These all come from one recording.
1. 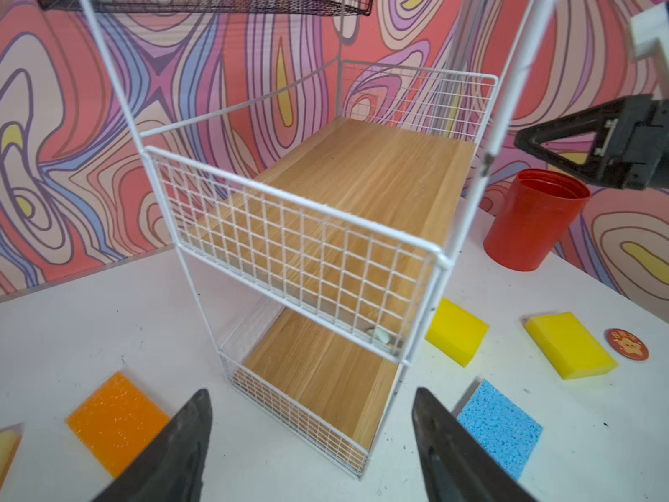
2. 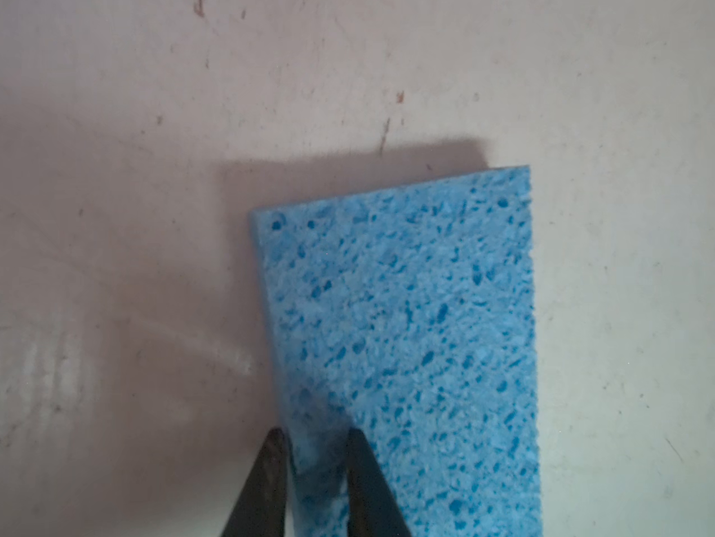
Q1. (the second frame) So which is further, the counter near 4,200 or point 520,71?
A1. Probably point 520,71.

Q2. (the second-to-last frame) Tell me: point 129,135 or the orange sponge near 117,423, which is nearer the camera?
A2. It looks like the orange sponge near 117,423 is nearer.

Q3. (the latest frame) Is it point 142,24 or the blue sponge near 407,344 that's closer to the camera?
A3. Pretty sure it's point 142,24.

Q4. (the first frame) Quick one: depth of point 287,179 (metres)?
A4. It's about 0.281 m away.

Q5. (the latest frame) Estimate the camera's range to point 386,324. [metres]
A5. It's 0.097 m away.

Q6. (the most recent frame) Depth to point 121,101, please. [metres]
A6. Maybe 0.076 m.

